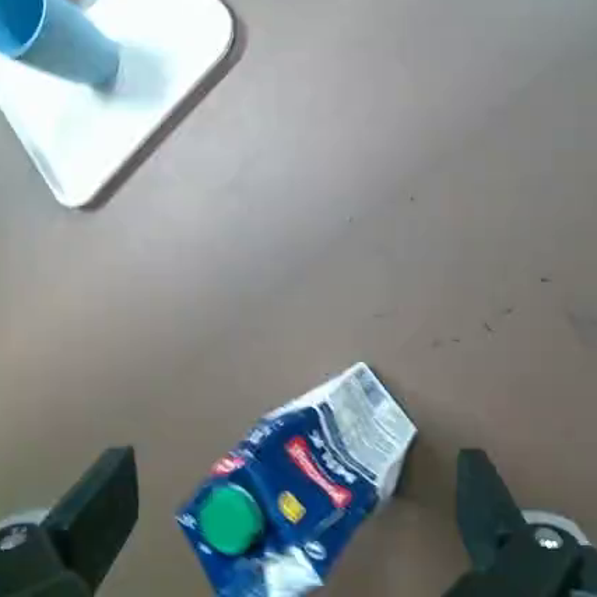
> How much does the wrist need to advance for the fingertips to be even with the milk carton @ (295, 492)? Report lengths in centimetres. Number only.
11.5
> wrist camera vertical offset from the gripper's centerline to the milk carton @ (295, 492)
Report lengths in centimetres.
7.8 down
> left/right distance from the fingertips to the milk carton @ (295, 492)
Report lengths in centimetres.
1.0 to the left
